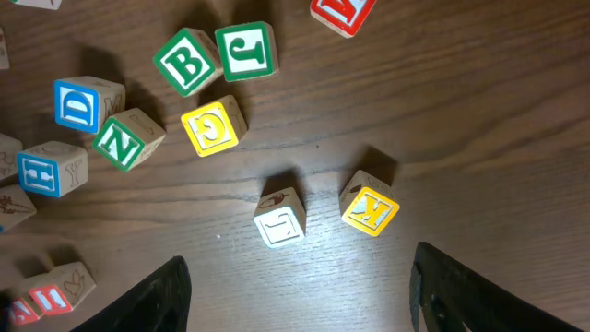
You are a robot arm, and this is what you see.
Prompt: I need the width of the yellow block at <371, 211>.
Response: 3 cm

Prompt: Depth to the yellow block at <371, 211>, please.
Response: 21 cm

